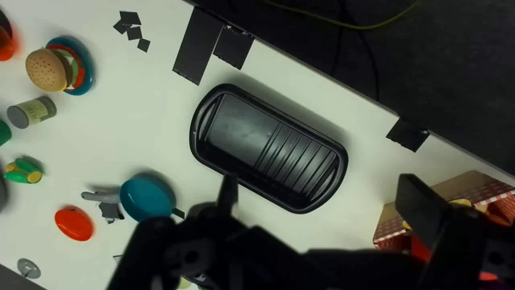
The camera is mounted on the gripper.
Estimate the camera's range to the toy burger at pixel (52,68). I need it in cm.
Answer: 46.0 cm
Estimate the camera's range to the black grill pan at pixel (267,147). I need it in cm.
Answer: 49.5 cm
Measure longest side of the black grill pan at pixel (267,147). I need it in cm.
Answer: 25.8 cm
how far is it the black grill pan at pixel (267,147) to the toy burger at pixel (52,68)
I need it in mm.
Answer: 358 mm
